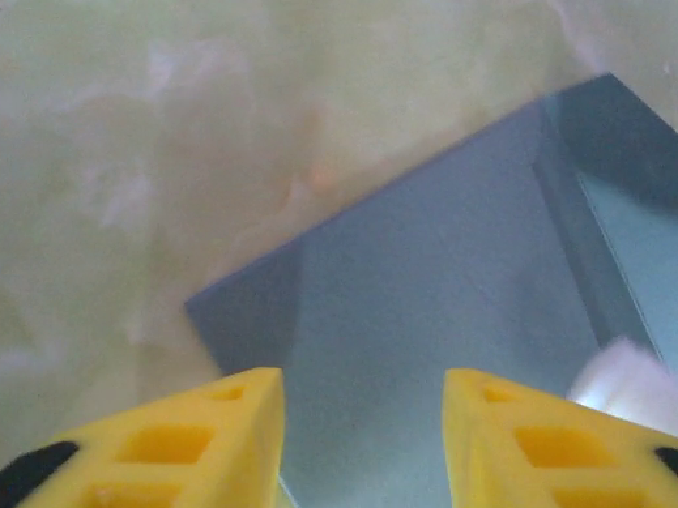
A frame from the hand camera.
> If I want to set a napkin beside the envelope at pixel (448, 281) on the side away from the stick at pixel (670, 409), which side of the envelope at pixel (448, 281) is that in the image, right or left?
left
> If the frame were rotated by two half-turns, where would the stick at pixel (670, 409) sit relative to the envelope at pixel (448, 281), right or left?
right
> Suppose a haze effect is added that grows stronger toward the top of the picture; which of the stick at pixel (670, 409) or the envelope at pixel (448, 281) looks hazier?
the envelope
